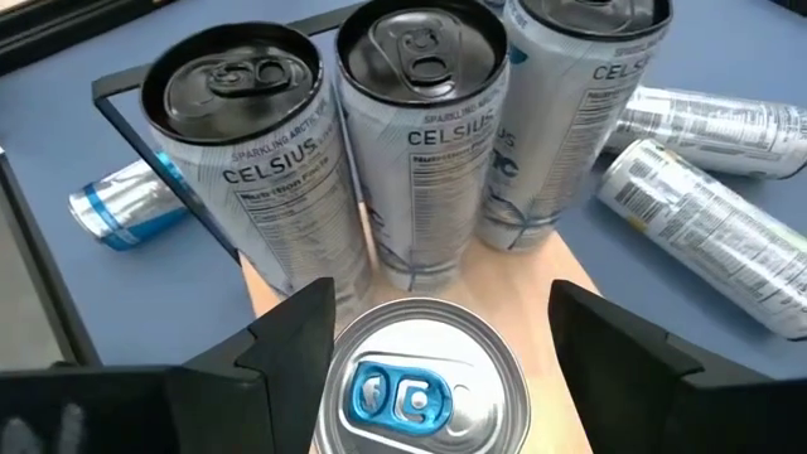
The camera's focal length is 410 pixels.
If sunlight bounced off a mirror at the silver can at (744,251) and landed on the blue-tabbed can at (127,207), which way in the frame would the reflected light travel, left or right?
left

For a viewer looking at a mirror reflection of this photo, which item sits on the right-hand side, the blue-tabbed can at (127,207) or the silver can at (744,251)?
the blue-tabbed can

